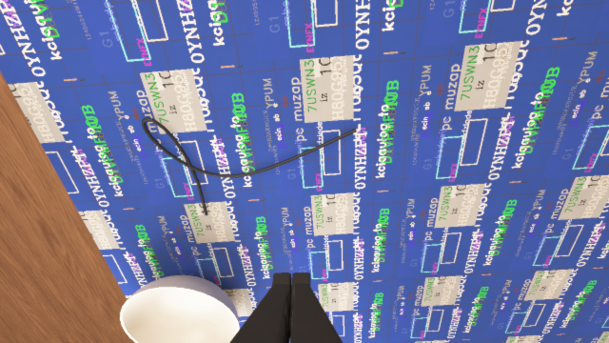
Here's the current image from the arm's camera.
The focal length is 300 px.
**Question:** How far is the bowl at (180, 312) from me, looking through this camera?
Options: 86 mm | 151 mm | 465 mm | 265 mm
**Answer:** 465 mm

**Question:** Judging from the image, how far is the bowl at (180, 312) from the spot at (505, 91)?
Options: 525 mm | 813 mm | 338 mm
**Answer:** 525 mm

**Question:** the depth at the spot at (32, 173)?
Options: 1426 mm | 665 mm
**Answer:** 1426 mm

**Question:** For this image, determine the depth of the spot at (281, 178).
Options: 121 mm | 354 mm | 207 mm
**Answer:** 354 mm

